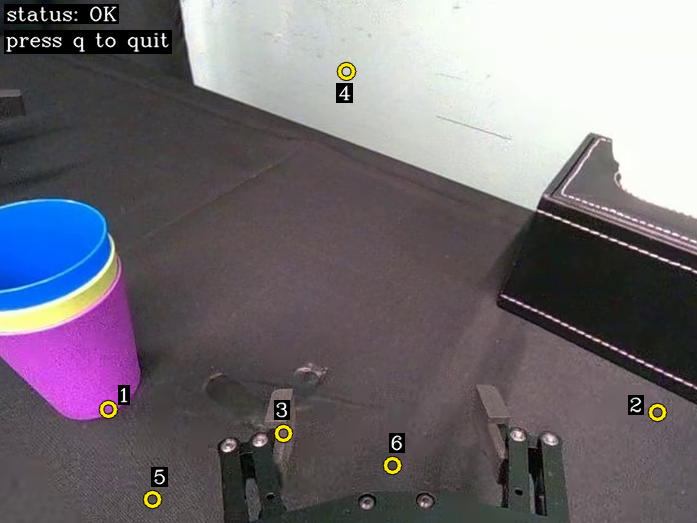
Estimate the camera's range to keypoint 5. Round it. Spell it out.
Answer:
Twenty-one centimetres.
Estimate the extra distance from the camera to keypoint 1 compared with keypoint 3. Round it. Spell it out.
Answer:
Eight centimetres.
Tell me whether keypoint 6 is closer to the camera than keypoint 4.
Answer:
Yes.
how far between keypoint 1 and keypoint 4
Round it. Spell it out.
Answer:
Sixty-nine centimetres.
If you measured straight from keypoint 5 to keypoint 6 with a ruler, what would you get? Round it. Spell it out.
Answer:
Twelve centimetres.
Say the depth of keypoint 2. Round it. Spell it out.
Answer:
Twenty-six centimetres.
